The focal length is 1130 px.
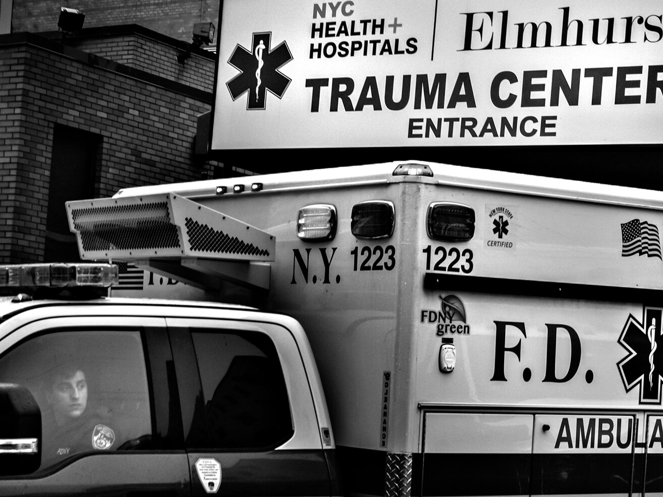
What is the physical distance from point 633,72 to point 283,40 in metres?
3.25

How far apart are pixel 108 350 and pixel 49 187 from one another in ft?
33.4

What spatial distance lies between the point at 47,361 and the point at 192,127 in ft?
40.0

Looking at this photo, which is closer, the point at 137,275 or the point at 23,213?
the point at 137,275

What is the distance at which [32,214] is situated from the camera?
545 inches

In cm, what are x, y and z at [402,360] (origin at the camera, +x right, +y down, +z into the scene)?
(31, 48, 487)

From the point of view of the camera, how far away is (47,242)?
14083mm

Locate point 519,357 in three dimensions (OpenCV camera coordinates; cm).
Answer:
(86, 50, 512)

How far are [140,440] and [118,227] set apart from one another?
1378 millimetres

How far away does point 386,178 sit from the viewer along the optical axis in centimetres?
503

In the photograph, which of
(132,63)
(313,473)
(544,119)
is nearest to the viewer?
(313,473)

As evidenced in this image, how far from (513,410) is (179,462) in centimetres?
156

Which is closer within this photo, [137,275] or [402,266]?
[402,266]

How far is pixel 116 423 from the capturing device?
439cm

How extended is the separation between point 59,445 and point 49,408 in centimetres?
14

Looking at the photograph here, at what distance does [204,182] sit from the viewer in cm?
617

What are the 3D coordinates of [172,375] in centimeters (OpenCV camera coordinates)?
(-63, 51, 455)

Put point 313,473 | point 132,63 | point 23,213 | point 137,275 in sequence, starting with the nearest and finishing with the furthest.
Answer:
point 313,473, point 137,275, point 23,213, point 132,63

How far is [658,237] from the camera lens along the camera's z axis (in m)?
5.51

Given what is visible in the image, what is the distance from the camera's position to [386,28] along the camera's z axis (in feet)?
33.6

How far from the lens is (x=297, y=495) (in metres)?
4.70

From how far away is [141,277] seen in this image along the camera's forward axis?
624cm

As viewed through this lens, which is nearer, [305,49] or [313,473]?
[313,473]
